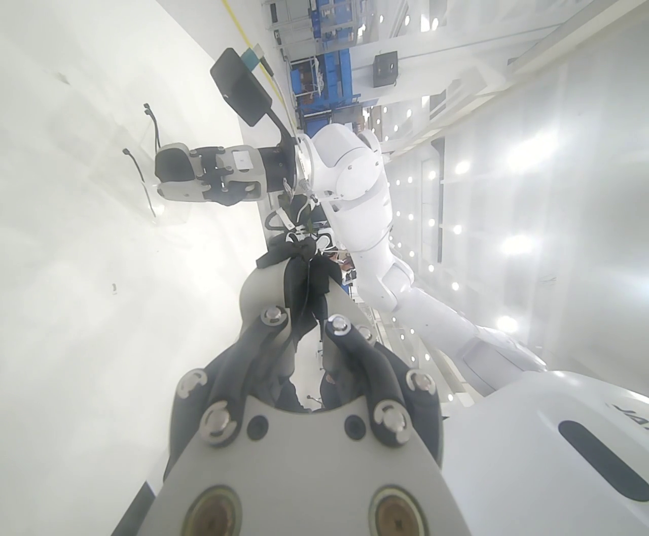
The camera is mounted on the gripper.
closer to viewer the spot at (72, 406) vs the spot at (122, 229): the spot at (72, 406)
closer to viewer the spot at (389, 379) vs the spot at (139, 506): the spot at (389, 379)
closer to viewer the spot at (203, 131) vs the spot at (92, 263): the spot at (92, 263)
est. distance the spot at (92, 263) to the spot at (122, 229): 56 mm
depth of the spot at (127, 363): 256 mm
